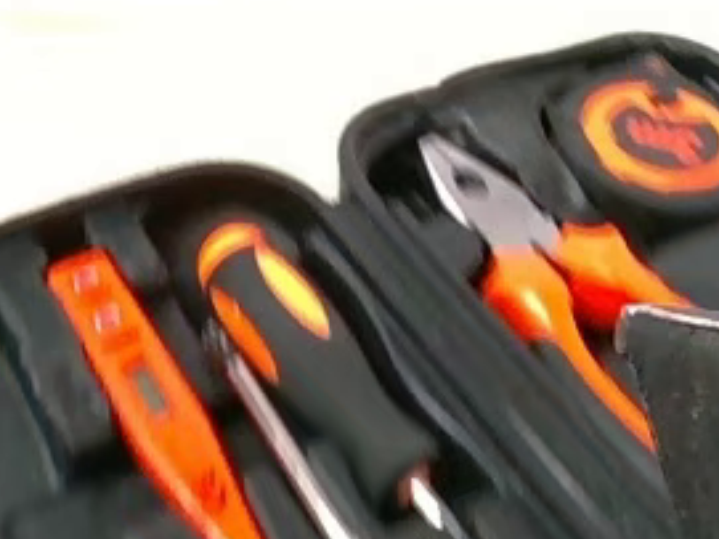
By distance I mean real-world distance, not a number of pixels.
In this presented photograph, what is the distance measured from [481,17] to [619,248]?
0.131m

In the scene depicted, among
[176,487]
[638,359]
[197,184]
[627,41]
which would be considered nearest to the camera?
[638,359]

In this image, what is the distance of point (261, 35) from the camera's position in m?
0.358

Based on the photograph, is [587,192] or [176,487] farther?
[587,192]

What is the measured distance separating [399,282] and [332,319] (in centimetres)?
2.1

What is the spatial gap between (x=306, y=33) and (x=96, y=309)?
0.492 ft

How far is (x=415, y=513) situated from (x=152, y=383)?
0.216ft

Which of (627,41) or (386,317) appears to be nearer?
(386,317)

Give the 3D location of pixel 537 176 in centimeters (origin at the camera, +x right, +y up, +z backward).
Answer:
(4.9, 2.6, -30.1)

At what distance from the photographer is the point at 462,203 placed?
289mm

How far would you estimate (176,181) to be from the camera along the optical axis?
0.275 m

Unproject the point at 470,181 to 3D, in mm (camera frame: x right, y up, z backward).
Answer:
(30, 24, -298)

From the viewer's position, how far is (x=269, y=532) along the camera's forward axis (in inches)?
8.69

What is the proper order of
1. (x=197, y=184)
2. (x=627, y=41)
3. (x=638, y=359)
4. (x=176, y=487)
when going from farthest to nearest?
(x=627, y=41) > (x=197, y=184) > (x=176, y=487) > (x=638, y=359)

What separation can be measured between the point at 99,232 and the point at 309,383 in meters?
0.069

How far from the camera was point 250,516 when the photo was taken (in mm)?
224

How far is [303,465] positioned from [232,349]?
3.8cm

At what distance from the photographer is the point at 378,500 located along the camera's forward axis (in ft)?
0.750

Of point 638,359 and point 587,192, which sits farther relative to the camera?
point 587,192

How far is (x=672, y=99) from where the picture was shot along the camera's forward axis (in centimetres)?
32.1

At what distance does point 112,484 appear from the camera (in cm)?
23.5

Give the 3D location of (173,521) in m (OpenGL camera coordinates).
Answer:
(-0.039, -0.053, -0.216)

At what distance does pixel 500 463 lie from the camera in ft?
0.772
